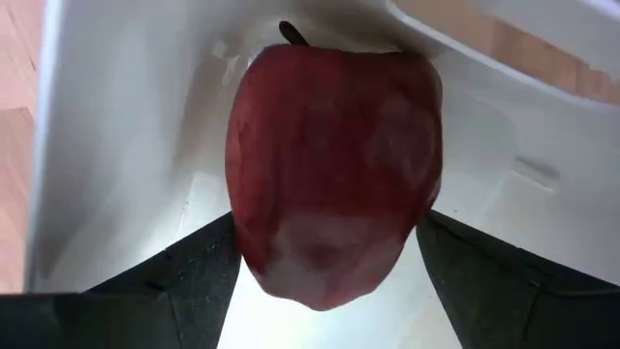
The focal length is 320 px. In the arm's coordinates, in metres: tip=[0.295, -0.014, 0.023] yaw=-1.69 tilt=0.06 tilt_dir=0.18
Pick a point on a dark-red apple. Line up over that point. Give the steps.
Dark-red apple: at (333, 174)
Going straight down, the gripper lands at: (337, 226)
Gap right in the image ≈ -0.004 m
Gap up in the image ≈ 0.025 m
Image right, in the arm's axes = (cos(yaw), sin(yaw)) = (cos(-1.69), sin(-1.69)) = (-0.119, -0.993)
Image up, in the arm's axes = (-sin(yaw), cos(yaw)) = (0.993, -0.119)
Move = gap right * image right + gap up * image up = -0.004 * (-0.119, -0.993) + 0.025 * (0.993, -0.119) = (0.025, 0.001) m
New position = tip + move = (0.295, -0.014) + (0.025, 0.001) = (0.320, -0.013) m
Distance to move = sqrt(0.025^2 + 0.001^2) = 0.025 m
Lined up already (within 0.02 m)? 0.025 >= 0.02, so no
